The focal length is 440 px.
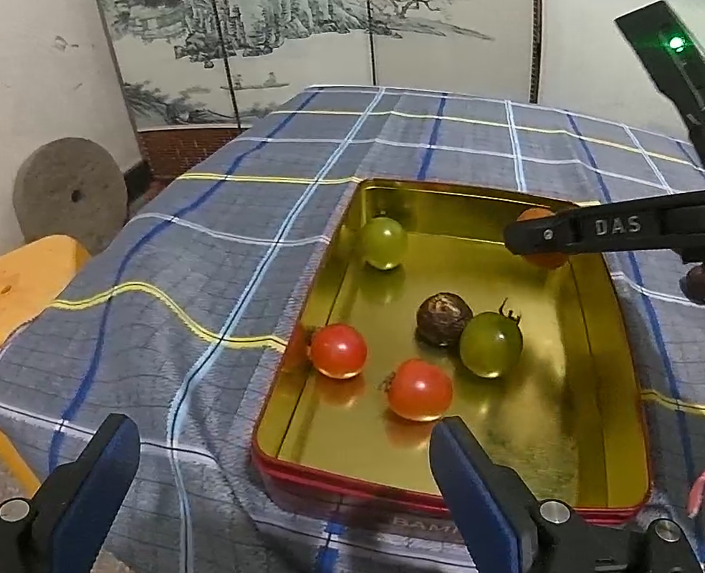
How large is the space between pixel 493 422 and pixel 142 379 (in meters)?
0.195

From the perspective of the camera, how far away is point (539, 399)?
236mm

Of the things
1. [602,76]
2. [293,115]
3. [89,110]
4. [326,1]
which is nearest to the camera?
[293,115]

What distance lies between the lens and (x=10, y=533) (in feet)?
0.167

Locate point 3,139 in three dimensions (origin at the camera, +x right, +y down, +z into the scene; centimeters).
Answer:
(-114.4, -51.8, 107.0)

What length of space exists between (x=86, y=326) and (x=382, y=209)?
246 mm

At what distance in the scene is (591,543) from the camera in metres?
0.065

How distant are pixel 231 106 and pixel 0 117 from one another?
82.6 cm

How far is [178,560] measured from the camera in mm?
172

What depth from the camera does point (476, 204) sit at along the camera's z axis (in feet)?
1.068

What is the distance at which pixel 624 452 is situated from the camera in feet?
0.568

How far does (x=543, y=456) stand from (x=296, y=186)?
1.100 feet

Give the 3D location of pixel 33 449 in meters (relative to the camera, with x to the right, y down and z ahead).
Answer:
(-0.199, 0.105, 0.210)

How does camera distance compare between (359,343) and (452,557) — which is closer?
(452,557)

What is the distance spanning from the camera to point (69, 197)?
1.304 m

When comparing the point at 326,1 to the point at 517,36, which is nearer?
the point at 517,36

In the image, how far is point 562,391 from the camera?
0.238 meters

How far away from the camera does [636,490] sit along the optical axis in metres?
0.146

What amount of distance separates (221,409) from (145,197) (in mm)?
1718

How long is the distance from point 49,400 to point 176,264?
0.142 m

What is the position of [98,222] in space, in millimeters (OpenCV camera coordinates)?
(-939, -249, 1432)

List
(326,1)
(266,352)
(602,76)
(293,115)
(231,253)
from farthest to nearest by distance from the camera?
(326,1)
(602,76)
(293,115)
(231,253)
(266,352)

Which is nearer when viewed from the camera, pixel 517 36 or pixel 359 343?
pixel 359 343
